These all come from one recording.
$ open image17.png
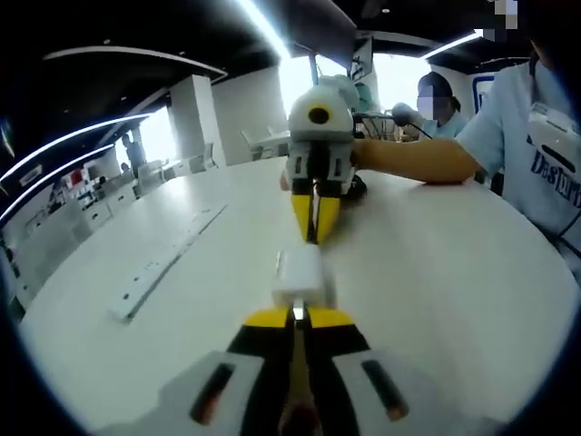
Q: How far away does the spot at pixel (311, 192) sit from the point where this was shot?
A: ~20.4 cm
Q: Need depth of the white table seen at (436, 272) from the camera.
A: ~13.5 cm
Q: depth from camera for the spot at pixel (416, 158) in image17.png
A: ~27.8 cm
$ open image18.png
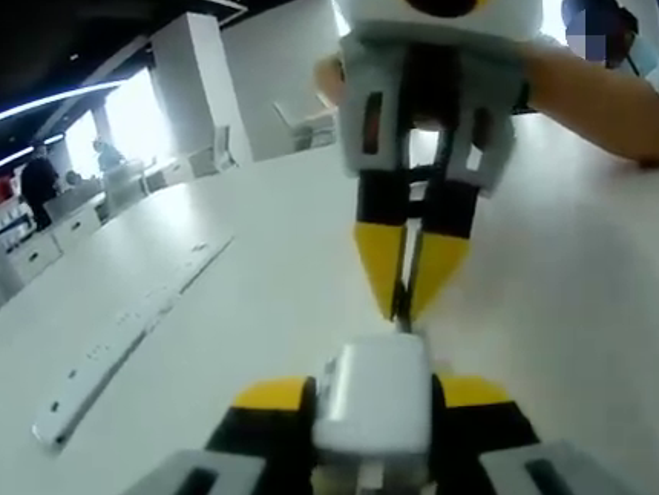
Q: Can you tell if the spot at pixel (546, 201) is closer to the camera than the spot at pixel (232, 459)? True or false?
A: false
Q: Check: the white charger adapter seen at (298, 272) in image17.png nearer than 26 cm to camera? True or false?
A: true
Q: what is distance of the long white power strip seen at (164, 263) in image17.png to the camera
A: ~20.6 cm
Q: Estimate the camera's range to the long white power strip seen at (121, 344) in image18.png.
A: ~20.6 cm
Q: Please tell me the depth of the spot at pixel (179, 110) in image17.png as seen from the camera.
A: ~331.3 cm
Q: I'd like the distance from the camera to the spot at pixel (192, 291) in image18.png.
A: ~25.8 cm
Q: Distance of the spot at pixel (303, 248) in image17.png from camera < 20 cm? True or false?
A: true
